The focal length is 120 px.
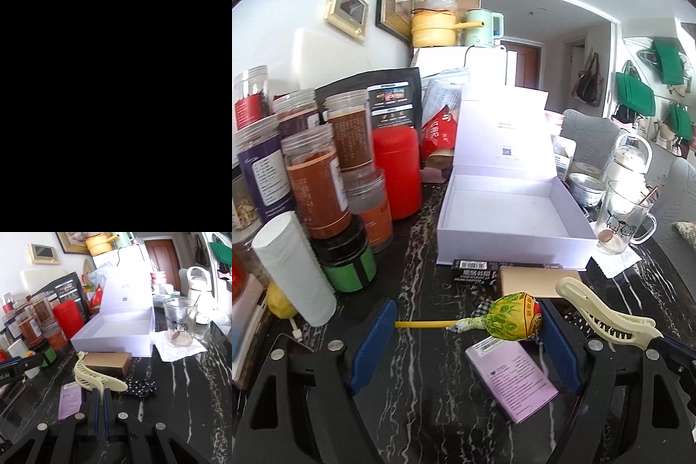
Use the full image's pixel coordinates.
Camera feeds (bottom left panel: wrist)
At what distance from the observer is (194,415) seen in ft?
0.464

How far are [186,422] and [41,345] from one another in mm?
411

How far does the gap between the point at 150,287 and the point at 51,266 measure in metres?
0.626

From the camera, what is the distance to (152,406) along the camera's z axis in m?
0.181

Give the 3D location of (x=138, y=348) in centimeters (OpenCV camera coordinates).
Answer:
(5.3, 0.1, 28.3)

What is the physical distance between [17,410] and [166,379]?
15.07 inches

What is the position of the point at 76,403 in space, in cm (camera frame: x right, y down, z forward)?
(-7.1, 10.3, 19.9)

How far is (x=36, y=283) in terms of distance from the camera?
47.4 cm

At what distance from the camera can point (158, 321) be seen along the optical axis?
0.438m

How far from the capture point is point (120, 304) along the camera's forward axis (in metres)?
0.474

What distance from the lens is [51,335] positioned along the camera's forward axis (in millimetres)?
377

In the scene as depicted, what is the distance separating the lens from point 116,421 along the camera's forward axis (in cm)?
6.8

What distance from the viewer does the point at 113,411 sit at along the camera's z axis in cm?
7.9

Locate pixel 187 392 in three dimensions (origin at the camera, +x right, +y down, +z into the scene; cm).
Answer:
(13.2, 7.5, 18.0)

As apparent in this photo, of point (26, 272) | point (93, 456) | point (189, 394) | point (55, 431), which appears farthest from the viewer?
point (26, 272)

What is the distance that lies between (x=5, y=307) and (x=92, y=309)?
0.395 m

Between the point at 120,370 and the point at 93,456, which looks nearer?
the point at 93,456

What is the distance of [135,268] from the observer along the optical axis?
1.606 feet

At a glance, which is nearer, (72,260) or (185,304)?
(185,304)

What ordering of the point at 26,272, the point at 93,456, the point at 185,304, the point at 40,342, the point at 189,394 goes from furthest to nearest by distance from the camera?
the point at 26,272 > the point at 40,342 > the point at 185,304 > the point at 189,394 > the point at 93,456

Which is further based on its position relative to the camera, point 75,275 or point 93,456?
point 75,275

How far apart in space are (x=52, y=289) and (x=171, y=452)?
62.0 centimetres

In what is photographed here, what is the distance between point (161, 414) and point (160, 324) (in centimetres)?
32.3
